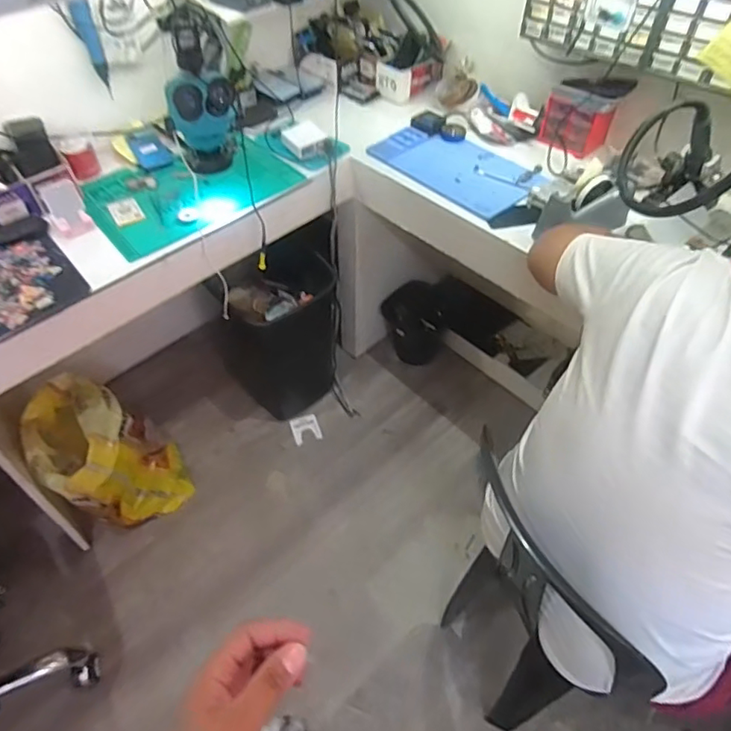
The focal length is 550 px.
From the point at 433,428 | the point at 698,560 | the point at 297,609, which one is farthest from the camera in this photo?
the point at 433,428

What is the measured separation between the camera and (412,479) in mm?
1676

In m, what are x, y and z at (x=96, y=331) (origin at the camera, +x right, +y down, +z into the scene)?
(-0.547, -0.071, 1.073)

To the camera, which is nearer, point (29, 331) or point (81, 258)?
point (29, 331)

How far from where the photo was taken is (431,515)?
5.302 feet

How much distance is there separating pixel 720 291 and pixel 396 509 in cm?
111.9

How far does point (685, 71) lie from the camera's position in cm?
104.7

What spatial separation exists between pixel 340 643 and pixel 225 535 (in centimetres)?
39.8

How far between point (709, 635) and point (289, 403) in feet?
4.088

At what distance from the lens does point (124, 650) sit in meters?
1.383

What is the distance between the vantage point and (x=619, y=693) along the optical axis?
1.363 metres

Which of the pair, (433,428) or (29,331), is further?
(433,428)

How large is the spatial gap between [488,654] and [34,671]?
1024 mm

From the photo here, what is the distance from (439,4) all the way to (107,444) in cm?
144.2

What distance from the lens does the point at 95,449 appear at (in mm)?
1192

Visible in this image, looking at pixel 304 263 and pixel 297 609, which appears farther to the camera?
pixel 304 263

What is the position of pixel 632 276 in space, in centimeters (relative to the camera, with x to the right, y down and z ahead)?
(36.8, -12.8, 78.1)

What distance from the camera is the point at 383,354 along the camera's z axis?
1.944 meters

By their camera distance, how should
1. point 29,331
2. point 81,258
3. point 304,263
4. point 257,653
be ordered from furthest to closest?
1. point 304,263
2. point 81,258
3. point 29,331
4. point 257,653

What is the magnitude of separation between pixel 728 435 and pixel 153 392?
1.565 m

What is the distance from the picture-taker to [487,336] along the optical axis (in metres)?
1.940

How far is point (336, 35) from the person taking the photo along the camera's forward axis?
57.39 inches

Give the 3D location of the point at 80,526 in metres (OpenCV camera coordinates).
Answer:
(-0.765, 0.423, 1.468)
